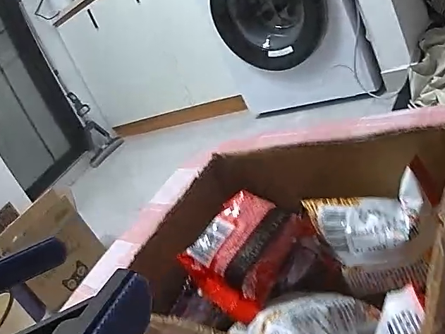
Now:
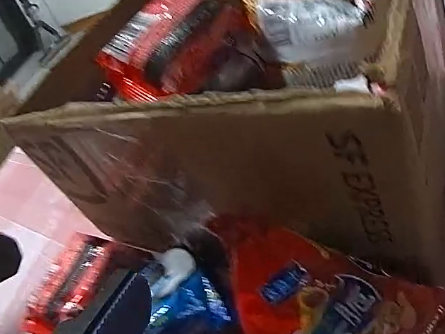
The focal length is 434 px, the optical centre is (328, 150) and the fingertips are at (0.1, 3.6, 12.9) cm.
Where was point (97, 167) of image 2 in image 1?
out of view
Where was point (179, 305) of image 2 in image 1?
out of view
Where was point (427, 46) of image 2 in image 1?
out of view
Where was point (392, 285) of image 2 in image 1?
out of view
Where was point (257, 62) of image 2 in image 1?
[318, 254]
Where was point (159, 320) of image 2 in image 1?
out of view
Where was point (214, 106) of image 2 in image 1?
out of view
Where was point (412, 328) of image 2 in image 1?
out of view
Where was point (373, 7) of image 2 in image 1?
[417, 222]
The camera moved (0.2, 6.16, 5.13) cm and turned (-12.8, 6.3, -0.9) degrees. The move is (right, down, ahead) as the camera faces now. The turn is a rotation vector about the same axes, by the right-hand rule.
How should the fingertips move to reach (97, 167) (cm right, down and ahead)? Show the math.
Match in image 1: out of view, so can't triangulate
Depth by eye ~ 18.5 cm
Right of the camera ~ -11.0 cm
Down from the camera ~ 0.8 cm
Offset = (right, down, depth) - fingertips = (-11.0, 0.8, 18.5) - (0.1, 3.6, 12.9) = (-11.1, -2.8, 5.6) cm
Is that point where the fingertips would close? no
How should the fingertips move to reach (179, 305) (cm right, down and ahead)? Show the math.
Match in image 1: out of view, so can't triangulate
Depth by eye ~ 17.3 cm
Right of the camera ~ -6.5 cm
Down from the camera ~ 6.7 cm
Offset = (right, down, depth) - fingertips = (-6.5, 6.7, 17.3) - (0.1, 3.6, 12.9) = (-6.6, 3.1, 4.4) cm
Is that point where the fingertips would close? no
